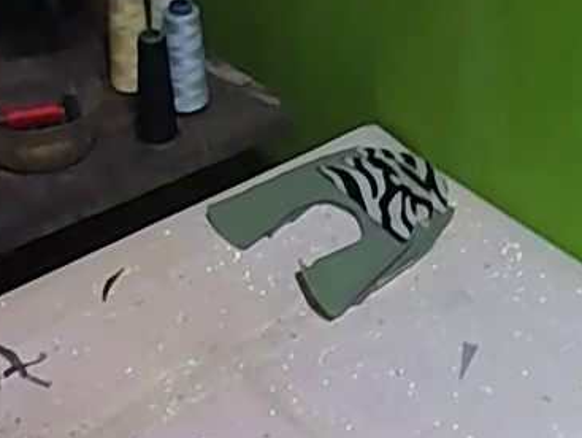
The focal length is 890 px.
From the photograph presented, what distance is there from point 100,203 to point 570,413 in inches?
17.23

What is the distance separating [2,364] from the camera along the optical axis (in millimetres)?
626

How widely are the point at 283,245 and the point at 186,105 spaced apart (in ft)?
0.741

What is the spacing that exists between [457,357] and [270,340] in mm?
138

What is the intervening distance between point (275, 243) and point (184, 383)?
0.153 meters

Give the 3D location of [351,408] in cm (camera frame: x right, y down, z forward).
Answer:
(4.2, 13.1, 61.6)

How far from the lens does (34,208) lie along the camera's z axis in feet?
2.539

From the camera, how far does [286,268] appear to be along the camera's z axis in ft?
2.332

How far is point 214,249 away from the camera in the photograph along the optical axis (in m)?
0.725

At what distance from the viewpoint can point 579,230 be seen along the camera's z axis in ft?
2.349

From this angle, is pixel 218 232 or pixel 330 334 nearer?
pixel 330 334

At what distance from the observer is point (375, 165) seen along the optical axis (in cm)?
80.3

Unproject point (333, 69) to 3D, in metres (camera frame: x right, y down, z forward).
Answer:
(0.043, -0.151, 0.892)

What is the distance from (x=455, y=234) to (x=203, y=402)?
0.871 feet

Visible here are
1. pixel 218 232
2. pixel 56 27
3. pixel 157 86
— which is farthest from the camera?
pixel 56 27

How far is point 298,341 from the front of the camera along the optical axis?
26.04 inches

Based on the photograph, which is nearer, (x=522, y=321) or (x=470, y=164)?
(x=522, y=321)

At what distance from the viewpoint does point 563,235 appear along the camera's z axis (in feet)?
2.402

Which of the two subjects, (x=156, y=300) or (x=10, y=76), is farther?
(x=10, y=76)

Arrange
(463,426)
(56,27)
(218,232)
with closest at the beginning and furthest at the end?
(463,426) → (218,232) → (56,27)

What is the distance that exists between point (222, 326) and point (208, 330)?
1.1 centimetres

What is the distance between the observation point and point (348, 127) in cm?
86.4

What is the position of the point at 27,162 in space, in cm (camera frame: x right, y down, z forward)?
(-24.2, -5.2, 80.9)
